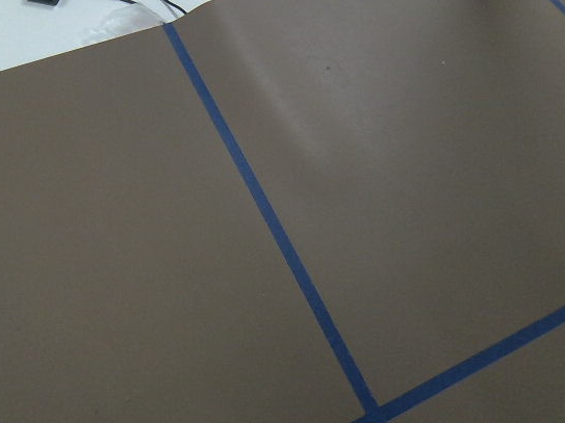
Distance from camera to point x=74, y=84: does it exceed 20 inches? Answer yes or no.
no
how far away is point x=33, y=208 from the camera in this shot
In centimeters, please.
37.5
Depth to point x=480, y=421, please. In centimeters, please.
32.6
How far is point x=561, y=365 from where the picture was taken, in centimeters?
34.6
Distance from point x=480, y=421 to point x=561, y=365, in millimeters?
76
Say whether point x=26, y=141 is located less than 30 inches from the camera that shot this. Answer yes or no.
yes
